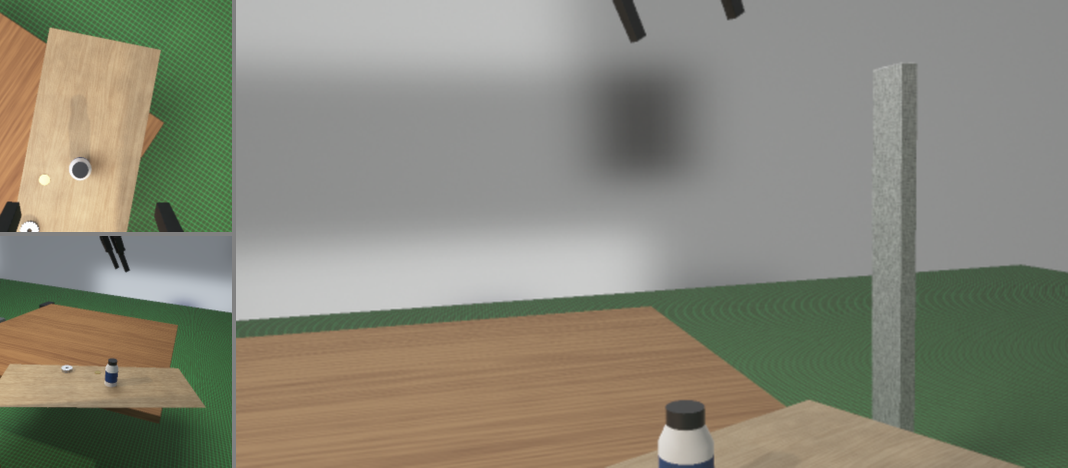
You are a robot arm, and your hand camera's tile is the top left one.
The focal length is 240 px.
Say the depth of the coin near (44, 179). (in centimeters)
Approximately 47.7 cm.
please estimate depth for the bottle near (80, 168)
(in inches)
Approximately 16.1 in.
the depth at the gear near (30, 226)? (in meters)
Approximately 0.449 m.
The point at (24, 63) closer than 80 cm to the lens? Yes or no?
Yes.
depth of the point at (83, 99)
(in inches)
Approximately 20.3 in.
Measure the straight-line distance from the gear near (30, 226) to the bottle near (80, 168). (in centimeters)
Approximately 18.2 cm.
